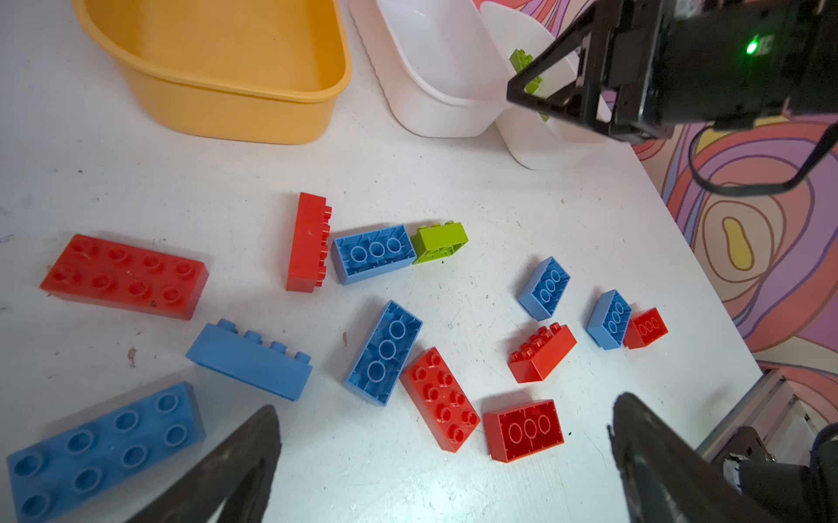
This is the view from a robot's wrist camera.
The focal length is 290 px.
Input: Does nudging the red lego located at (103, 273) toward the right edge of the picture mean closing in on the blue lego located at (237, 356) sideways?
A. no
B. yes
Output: B
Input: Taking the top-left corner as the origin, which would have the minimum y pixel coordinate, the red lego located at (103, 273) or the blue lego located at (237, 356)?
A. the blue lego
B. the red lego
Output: B
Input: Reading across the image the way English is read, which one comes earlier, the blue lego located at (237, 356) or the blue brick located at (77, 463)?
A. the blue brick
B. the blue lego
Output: A
